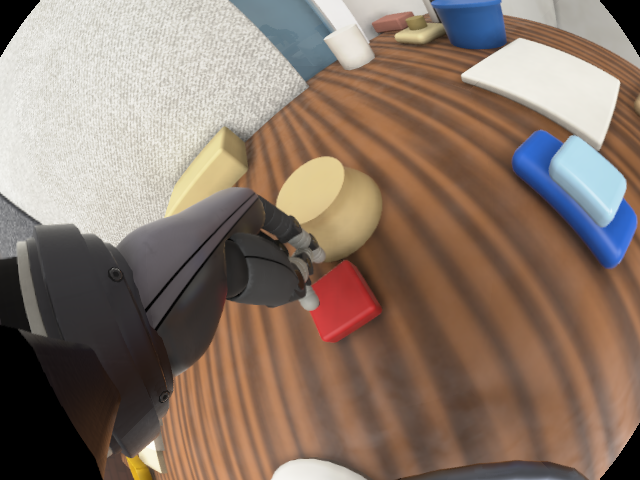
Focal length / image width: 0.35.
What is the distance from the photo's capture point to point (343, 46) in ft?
1.336

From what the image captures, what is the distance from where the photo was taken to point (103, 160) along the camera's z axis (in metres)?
0.445

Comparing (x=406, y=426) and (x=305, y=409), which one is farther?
(x=305, y=409)

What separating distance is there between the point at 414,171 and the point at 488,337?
0.629 ft

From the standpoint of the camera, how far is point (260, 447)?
181 millimetres

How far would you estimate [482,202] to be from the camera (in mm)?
174

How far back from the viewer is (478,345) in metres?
0.130

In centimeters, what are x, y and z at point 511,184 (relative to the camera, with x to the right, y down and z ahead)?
(19.2, -5.6, 16.0)

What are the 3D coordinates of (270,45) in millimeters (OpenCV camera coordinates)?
(-137, -538, 437)

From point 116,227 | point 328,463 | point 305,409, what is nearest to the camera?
point 328,463

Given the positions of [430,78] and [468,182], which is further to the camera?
[430,78]

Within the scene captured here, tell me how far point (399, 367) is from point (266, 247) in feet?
0.514

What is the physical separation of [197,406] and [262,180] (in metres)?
0.452

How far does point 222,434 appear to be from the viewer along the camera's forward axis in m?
0.216

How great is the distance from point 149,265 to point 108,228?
0.985m

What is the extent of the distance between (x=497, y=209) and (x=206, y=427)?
1.620 feet

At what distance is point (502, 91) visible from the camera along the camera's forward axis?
0.603 feet

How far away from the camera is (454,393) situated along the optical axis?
0.404ft

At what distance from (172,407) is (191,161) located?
689mm

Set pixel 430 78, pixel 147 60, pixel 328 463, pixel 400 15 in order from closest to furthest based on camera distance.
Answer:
pixel 328 463, pixel 430 78, pixel 147 60, pixel 400 15

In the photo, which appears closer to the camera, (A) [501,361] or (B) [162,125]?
(A) [501,361]

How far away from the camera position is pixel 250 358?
253mm

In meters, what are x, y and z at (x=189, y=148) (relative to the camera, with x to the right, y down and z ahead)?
(-0.408, -0.286, 0.570)
